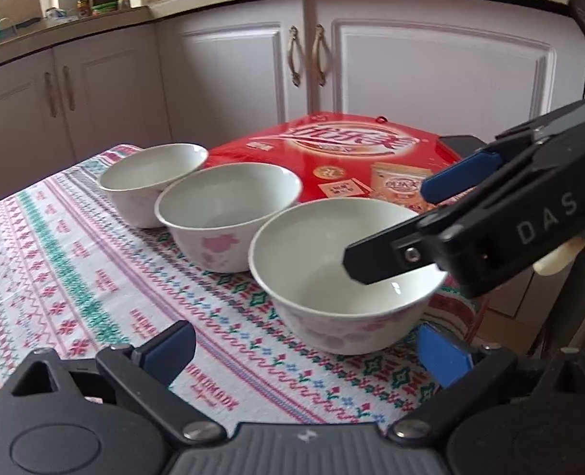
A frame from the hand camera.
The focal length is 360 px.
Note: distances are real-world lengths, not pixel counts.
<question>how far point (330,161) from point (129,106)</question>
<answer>Approx. 90.7 cm</answer>
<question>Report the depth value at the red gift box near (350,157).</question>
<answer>Approx. 46.9 cm</answer>
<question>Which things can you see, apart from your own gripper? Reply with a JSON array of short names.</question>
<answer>["white cup", "white cup", "white cup", "red box", "floral tablecloth", "white cabinets"]</answer>
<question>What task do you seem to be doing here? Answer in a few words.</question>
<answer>Picking up or placing a white cup</answer>
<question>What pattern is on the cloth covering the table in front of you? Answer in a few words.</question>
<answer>Stripes of small pink and green flowers</answer>
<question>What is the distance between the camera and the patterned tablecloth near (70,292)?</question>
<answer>Approx. 25.1 cm</answer>
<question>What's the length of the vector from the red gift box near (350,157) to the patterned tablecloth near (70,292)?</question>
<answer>Approx. 37.2 cm</answer>
